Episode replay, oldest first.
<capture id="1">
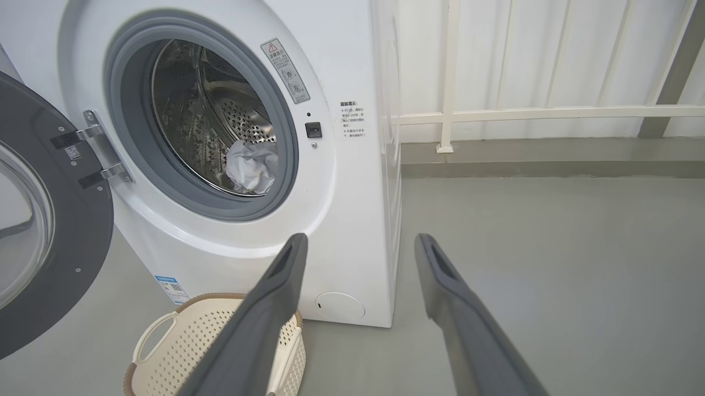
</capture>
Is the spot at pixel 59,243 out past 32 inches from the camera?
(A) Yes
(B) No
(B) No

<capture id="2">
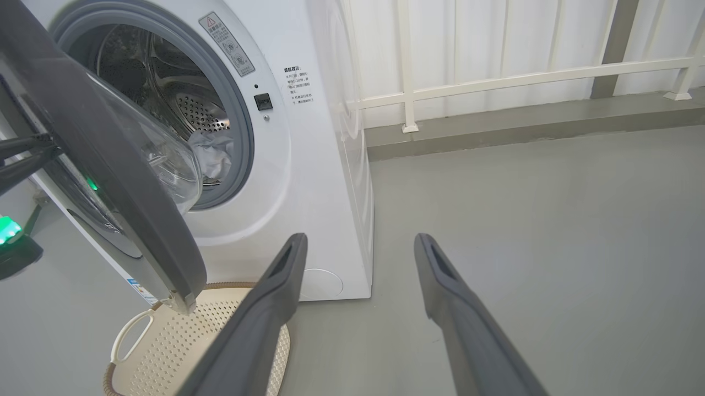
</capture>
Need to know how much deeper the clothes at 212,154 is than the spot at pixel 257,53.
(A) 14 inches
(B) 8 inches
(B) 8 inches

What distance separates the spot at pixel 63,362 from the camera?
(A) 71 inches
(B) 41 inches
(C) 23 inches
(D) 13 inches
(C) 23 inches

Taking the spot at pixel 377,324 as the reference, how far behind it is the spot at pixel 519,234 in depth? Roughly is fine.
5 inches

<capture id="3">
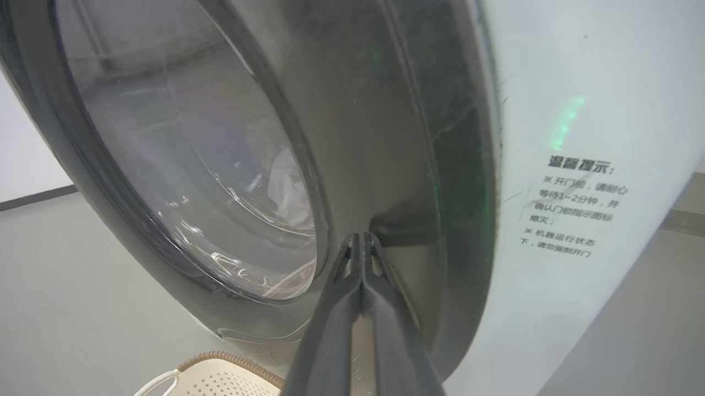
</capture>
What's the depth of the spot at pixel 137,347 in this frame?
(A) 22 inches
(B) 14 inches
(A) 22 inches

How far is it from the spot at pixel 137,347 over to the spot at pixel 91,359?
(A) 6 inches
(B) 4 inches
(B) 4 inches

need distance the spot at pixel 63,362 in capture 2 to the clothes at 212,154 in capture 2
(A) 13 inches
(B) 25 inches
(B) 25 inches

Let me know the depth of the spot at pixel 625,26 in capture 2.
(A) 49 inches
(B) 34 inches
(B) 34 inches

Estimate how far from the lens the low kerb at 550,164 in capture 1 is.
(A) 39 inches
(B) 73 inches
(A) 39 inches

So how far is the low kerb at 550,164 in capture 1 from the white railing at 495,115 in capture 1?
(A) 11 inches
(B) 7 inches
(A) 11 inches

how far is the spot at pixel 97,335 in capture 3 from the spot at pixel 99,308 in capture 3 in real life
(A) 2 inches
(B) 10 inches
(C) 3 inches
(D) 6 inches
(C) 3 inches

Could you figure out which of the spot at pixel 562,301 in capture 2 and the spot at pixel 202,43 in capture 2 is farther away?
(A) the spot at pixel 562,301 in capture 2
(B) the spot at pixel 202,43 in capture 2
(A) the spot at pixel 562,301 in capture 2

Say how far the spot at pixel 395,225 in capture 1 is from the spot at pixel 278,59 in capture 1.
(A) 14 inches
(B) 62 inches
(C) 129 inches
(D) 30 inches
(A) 14 inches

